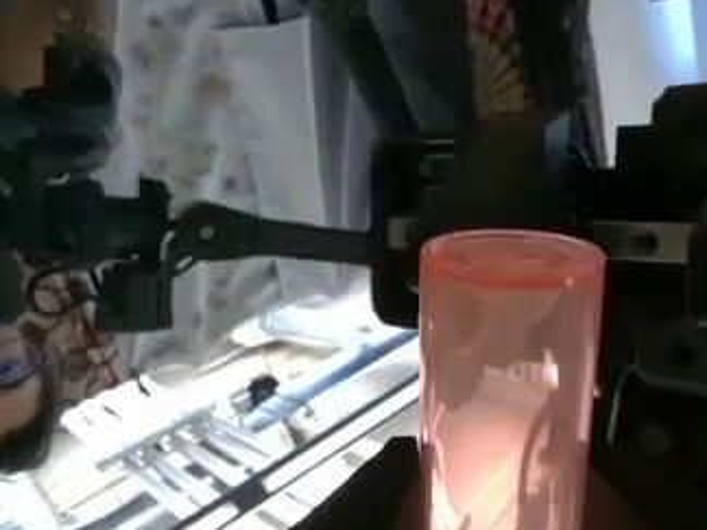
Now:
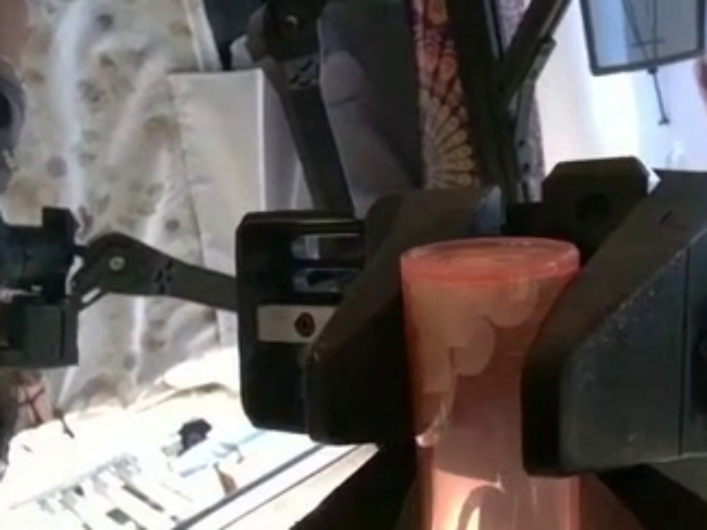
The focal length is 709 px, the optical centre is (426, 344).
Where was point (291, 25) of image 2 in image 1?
out of view
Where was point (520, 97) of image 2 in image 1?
[574, 17]
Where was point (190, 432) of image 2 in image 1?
[259, 389]
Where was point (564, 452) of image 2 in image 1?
moved
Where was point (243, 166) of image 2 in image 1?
[293, 119]
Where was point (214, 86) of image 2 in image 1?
[261, 39]
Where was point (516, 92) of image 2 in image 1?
[569, 10]
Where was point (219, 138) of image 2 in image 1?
[269, 93]
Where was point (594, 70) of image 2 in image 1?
out of view
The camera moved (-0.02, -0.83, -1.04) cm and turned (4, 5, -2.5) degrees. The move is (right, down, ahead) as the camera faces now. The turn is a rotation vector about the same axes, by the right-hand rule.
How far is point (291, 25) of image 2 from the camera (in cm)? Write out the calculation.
In image 1: out of view, so can't triangulate
Estimated depth ≈ 76.1 cm
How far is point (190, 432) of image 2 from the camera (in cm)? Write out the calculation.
In image 1: (259, 389)
Lens distortion: small
With the camera's turn undone = (259, 389) rotated by (-4, -5, 2.5) degrees = (188, 432)
Parallax in x = 188 - 190 = -2 px, too small to triangulate
Estimated depth ≈ 271.2 cm
